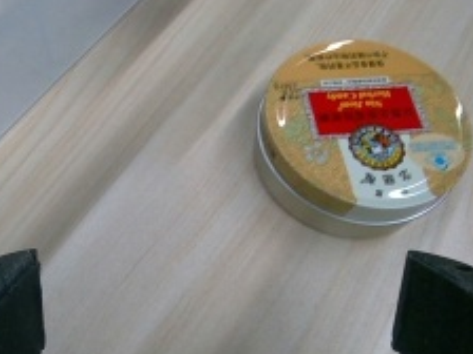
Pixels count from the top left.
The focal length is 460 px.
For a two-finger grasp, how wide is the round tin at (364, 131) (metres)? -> About 0.069m.
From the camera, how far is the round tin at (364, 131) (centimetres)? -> About 14.9cm.
